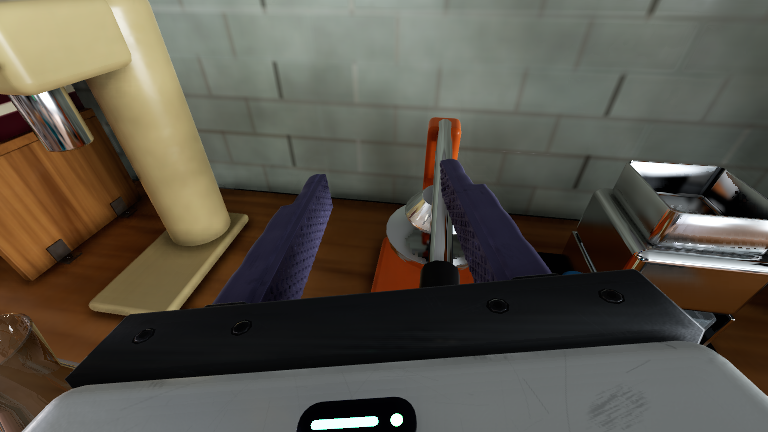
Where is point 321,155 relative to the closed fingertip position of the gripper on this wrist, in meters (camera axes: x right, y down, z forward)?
(-0.137, -0.112, 0.495)

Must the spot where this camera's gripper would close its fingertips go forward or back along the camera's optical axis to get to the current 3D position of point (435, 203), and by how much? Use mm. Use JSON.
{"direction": "forward", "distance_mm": 95}

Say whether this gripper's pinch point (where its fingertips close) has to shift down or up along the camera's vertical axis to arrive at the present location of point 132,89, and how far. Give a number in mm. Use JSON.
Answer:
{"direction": "up", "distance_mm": 151}

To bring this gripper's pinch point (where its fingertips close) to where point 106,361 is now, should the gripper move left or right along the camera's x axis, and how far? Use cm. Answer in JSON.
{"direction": "left", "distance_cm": 6.1}

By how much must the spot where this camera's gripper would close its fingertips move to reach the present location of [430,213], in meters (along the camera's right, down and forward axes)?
(0.047, 0.018, 0.119)

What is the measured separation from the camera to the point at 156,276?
0.545 meters

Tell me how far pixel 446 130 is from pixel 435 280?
0.783 ft

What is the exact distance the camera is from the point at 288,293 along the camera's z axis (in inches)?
4.76

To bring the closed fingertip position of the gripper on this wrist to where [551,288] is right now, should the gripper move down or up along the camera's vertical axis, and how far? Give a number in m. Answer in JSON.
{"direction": "down", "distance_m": 0.037}

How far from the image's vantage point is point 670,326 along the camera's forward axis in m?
0.061

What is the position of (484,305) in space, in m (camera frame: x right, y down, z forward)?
(0.022, 0.020, 0.071)

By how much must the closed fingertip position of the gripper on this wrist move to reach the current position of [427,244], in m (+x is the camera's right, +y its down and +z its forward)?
(0.046, 0.051, 0.138)

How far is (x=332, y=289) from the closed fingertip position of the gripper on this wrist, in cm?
38.2

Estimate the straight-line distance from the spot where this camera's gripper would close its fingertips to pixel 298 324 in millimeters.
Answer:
143

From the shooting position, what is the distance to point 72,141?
380mm

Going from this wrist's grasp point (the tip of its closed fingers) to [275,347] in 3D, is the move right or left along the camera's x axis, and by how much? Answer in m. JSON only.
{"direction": "left", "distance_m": 0.023}

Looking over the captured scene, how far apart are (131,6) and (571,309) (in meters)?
0.564

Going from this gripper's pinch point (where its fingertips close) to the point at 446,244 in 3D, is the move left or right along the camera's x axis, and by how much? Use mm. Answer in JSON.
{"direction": "right", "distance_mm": 50}

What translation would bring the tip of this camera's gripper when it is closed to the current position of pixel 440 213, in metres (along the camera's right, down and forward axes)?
(0.050, 0.018, 0.081)
